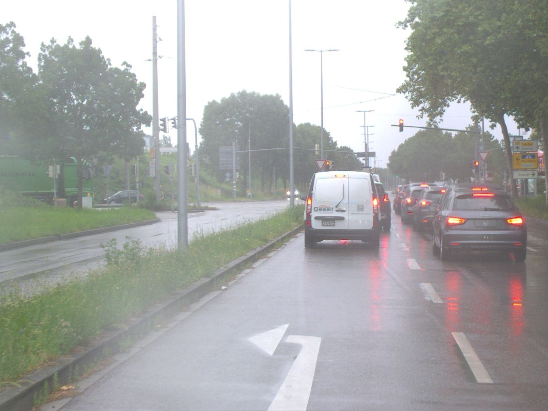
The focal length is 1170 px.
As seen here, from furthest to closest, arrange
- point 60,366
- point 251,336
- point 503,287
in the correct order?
point 503,287 > point 251,336 > point 60,366

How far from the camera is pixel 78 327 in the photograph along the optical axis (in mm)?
8900

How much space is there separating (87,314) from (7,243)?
2354 cm

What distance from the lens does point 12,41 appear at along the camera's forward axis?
1724 inches

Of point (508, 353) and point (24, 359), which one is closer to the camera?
point (24, 359)

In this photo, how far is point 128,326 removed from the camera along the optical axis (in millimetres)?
10753

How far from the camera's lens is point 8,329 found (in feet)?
29.6

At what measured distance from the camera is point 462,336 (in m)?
11.5

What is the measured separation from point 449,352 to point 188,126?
9.82 metres

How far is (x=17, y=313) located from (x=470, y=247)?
585 inches

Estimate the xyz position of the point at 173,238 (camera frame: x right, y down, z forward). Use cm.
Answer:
(-148, 49, 1737)

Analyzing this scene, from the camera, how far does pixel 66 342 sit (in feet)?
29.5

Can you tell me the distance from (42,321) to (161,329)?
6.50 feet

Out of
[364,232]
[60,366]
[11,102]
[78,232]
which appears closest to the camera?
[60,366]

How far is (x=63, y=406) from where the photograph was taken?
800 cm

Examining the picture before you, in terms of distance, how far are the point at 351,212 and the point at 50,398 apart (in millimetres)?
19075

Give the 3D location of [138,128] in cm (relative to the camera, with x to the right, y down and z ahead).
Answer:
(-678, -385, 5886)

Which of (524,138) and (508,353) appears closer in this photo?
(508,353)

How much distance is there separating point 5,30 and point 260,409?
38.4 m

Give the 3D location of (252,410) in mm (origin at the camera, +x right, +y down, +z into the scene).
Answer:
(-142, 1329, 7679)

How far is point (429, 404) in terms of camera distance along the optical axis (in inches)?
314

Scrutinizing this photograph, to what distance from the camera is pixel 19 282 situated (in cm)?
1164

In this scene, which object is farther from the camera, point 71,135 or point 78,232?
point 71,135
